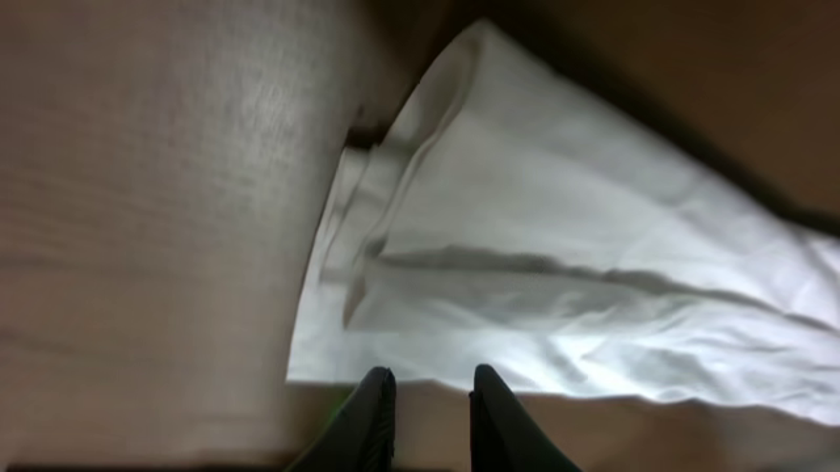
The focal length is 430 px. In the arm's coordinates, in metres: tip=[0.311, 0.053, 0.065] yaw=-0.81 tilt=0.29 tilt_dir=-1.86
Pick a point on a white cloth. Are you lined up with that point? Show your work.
White cloth: at (538, 249)
Going straight down, the gripper lands at: (395, 226)
Gap right in the image ≈ 0.054 m
Gap up in the image ≈ -0.020 m
Image right, in the arm's axes = (cos(yaw), sin(yaw)) = (cos(-0.81), sin(-0.81)) = (0.689, -0.724)
Image up, in the arm's axes = (-sin(yaw), cos(yaw)) = (0.724, 0.689)
Move = gap right × image right + gap up × image up = 0.054 × (0.689, -0.724) + (-0.020) × (0.724, 0.689) = (0.023, -0.053) m
Target = tip + move = (0.311, 0.053) + (0.023, -0.053) = (0.334, 0.000) m
Length of the move = √(0.023² + (-0.053)²) = 0.058 m
Lined up (within 0.02 m)? 0.058 ≥ 0.02, so no
